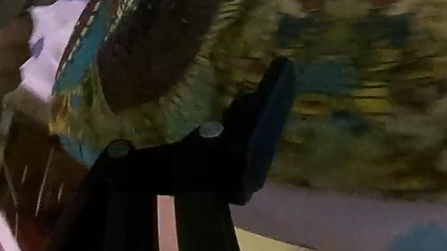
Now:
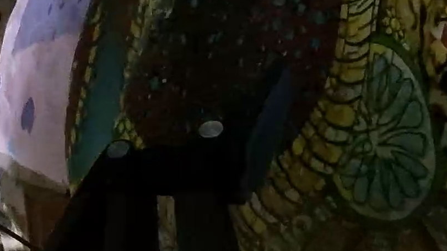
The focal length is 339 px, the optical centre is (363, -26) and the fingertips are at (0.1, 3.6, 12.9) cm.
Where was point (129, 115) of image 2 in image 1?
[97, 63]
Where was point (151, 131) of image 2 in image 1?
[106, 74]
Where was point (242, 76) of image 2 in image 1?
[154, 56]
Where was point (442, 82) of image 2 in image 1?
[230, 91]
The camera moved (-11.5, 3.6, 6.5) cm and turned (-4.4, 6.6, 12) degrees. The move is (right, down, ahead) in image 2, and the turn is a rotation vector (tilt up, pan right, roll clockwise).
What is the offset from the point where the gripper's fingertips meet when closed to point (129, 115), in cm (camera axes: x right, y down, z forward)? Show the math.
Same point in image 1: (97, 63)
Lens distortion: too large to triangulate
Depth by eye ≈ 14.7 cm
Right of the camera ≈ -13.4 cm
Down from the camera ≈ 8.1 cm
From the fingertips = (right, down, depth) - fingertips = (-13.4, 8.1, 14.7) - (0.1, 3.6, 12.9) = (-13.5, 4.5, 1.8) cm
Is that point where the fingertips would close? no
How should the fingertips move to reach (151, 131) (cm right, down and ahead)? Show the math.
Same point in image 1: (106, 74)
Lens distortion: too large to triangulate
Depth by eye ≈ 13.7 cm
Right of the camera ≈ -11.1 cm
Down from the camera ≈ 8.2 cm
From the fingertips = (right, down, depth) - fingertips = (-11.1, 8.2, 13.7) - (0.1, 3.6, 12.9) = (-11.2, 4.6, 0.8) cm
Is that point where the fingertips would close? no
